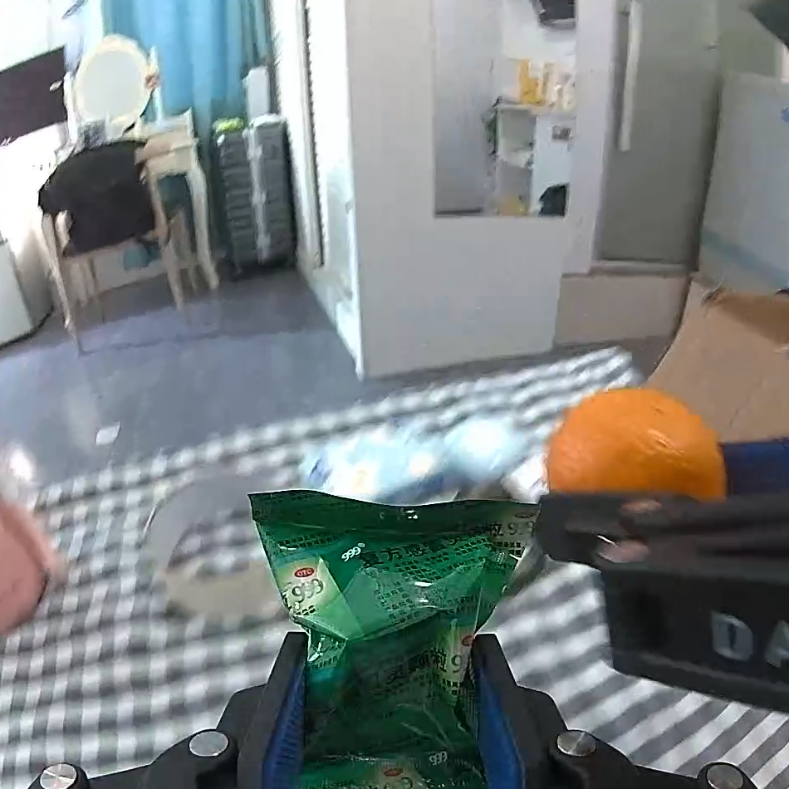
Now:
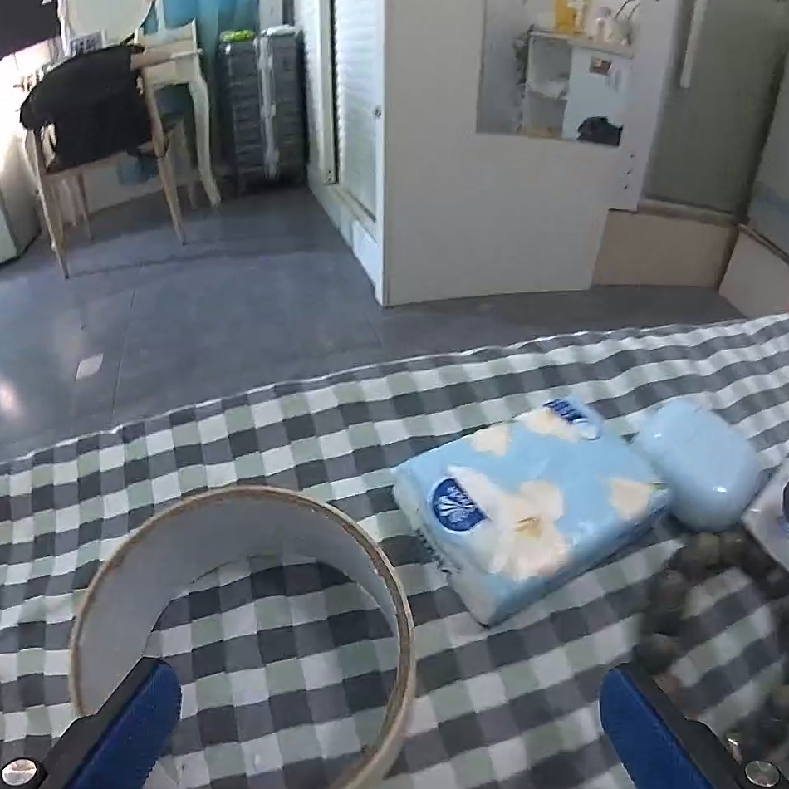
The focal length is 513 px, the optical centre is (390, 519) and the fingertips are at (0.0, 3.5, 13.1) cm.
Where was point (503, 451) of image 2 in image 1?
[351, 451]
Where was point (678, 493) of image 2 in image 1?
[455, 463]
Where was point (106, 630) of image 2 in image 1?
[159, 534]
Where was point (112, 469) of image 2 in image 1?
[132, 481]
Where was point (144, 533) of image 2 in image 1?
[175, 492]
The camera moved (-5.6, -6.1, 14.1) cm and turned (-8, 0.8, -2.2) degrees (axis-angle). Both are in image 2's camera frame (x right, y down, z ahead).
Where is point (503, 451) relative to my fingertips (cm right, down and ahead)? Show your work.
Same point in image 1: (351, 451)
Lens distortion: small
Without the rotation = (351, 451) rotated by (8, -0.8, 2.2) degrees = (347, 374)
Disparity in x = 347 - 503 = -156 px
Pixels from centre = 347 - 390 = -43 px
Depth = (focal length * move right - pixels from centre * move ahead) / disparity = (513 * (-5.6) - (-43) * 14.1) / (-156) = (-2872.8 - (-606.3)) / (-156) = -2266.5 / (-156) = 14.5 cm
Right of the camera = (x - centre x) * depth / focal length = (503 - 390) * 14.5 / 513 = 3.2 cm
Down from the camera = (y - centre y) * depth / focal length = (451 - 519) * 14.5 / 513 = -1.9 cm
From the fingertips = (right, down, depth) - fingertips = (3.2, -1.9, 14.5) - (0.0, 3.5, 13.1) = (3.2, -5.4, 1.4) cm
Between the fingers? no
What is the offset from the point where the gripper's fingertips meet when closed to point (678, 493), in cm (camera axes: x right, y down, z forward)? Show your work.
Same point in image 1: (455, 463)
Lens distortion: too large to triangulate
Depth by eye: about 14.9 cm
Right of the camera: about 9.4 cm
Down from the camera: about -0.8 cm
From the fingertips = (right, down, depth) - fingertips = (9.4, -0.8, 14.9) - (0.0, 3.5, 13.1) = (9.4, -4.3, 1.8) cm
Between the fingers? no
